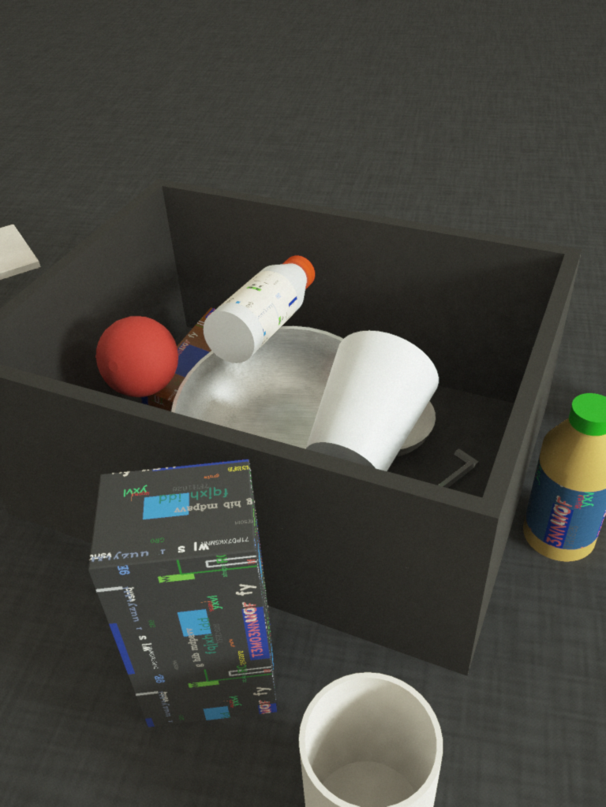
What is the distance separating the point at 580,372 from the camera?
771 millimetres

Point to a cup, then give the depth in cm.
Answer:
(372,399), 50.6 cm

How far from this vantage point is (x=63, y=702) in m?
0.534

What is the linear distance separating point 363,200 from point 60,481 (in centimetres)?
63.7

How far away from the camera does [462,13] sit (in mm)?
1674

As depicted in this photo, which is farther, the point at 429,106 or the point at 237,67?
the point at 237,67

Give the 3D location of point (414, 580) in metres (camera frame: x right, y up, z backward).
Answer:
(0.071, -0.112, -0.489)

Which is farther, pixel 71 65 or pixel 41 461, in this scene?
pixel 71 65

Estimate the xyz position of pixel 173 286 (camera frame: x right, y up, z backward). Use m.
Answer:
(-0.135, 0.122, -0.804)

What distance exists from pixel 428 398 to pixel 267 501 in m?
0.137

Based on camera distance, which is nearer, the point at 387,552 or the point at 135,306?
the point at 387,552

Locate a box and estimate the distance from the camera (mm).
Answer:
(185, 590), 420 mm

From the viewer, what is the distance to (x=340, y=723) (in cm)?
45.0

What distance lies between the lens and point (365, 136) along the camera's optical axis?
1216mm

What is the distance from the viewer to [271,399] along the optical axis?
2.154 ft

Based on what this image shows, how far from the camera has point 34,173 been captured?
1.166 m

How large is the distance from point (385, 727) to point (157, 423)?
0.231 meters

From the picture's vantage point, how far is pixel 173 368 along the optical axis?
63.4cm

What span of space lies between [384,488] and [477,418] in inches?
11.98
